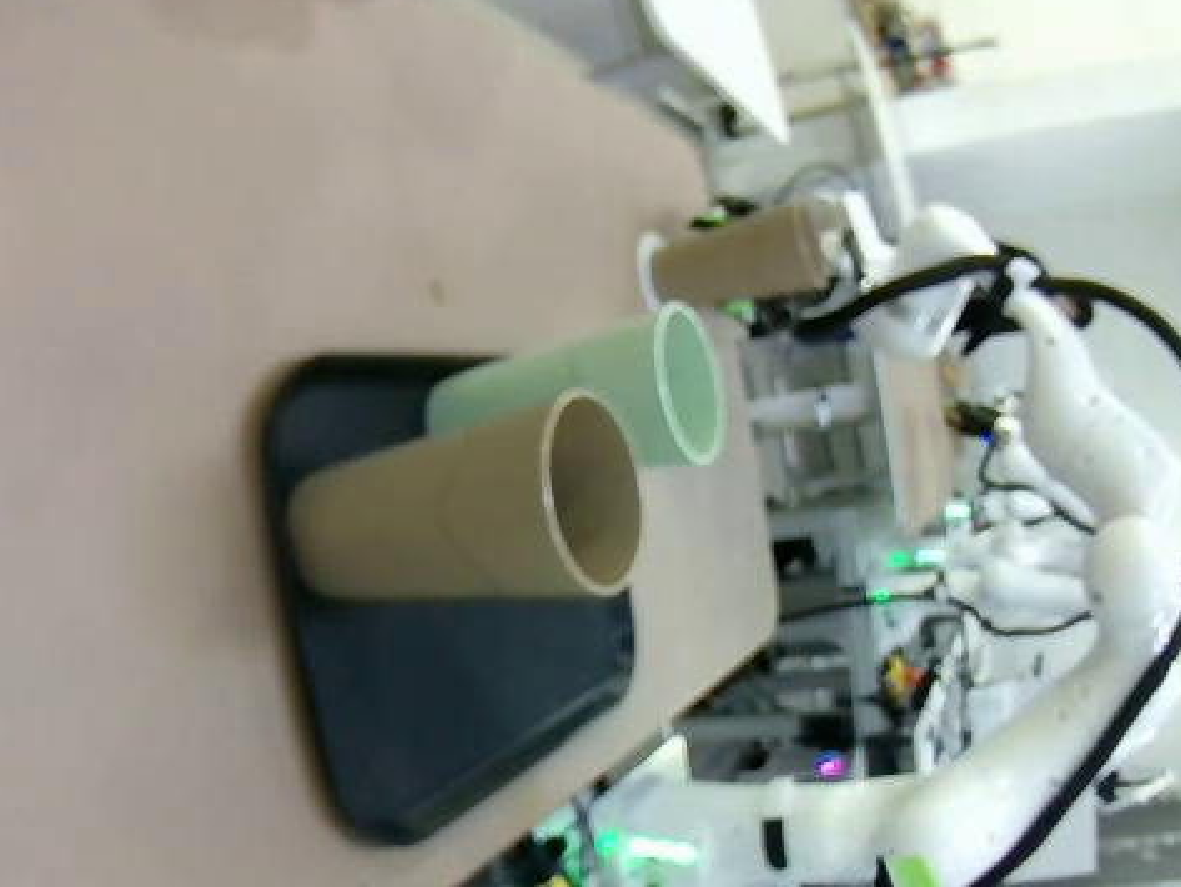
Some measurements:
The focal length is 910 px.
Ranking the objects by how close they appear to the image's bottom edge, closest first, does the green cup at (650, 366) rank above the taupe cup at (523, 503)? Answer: no
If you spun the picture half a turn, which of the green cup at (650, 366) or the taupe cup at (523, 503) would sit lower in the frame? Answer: the green cup
